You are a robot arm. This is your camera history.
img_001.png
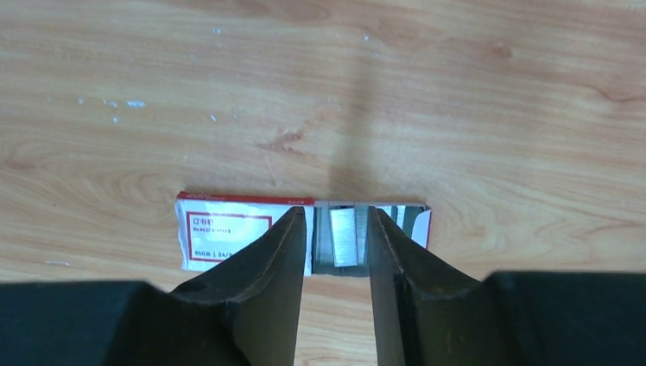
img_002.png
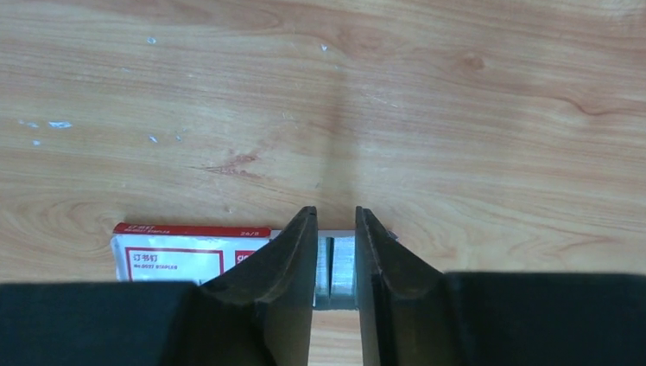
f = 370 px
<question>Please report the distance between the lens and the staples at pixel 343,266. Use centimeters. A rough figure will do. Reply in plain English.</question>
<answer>From where the picture was taken, the staples at pixel 343,266 is about 18 centimeters away.</answer>
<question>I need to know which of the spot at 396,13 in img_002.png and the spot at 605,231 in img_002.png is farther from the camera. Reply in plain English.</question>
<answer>Of the two, the spot at 396,13 in img_002.png and the spot at 605,231 in img_002.png, the farther is the spot at 605,231 in img_002.png.</answer>
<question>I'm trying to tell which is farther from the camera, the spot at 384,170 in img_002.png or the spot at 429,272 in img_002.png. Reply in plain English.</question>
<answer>Of the spot at 384,170 in img_002.png and the spot at 429,272 in img_002.png, the more distant from the viewpoint is the spot at 384,170 in img_002.png.</answer>
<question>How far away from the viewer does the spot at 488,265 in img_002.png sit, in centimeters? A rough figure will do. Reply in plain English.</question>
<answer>The camera is separated from the spot at 488,265 in img_002.png by 18 centimeters.</answer>
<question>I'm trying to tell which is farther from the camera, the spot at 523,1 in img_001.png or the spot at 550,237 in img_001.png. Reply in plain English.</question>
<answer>Given the spot at 523,1 in img_001.png and the spot at 550,237 in img_001.png, the farther one from the lens is the spot at 550,237 in img_001.png.</answer>
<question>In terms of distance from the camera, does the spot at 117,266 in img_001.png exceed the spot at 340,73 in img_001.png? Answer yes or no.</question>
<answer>yes</answer>
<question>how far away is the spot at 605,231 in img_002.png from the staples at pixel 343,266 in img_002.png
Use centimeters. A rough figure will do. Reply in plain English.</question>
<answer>The 3D distance between the staples at pixel 343,266 in img_002.png and the spot at 605,231 in img_002.png comes to 13 centimeters.</answer>
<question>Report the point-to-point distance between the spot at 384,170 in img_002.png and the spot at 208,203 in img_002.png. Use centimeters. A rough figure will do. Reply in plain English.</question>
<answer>The spot at 208,203 in img_002.png lies at a distance from the spot at 384,170 in img_002.png of about 8 centimeters.</answer>
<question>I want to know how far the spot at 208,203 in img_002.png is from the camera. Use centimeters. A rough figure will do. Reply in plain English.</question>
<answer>The spot at 208,203 in img_002.png appears at a camera distance of 17 centimeters.</answer>
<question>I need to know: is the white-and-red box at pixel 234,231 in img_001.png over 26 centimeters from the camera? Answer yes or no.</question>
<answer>no</answer>
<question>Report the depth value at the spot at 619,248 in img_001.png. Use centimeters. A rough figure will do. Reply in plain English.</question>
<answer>In camera coordinates, the spot at 619,248 in img_001.png has a depth of 19 centimeters.</answer>
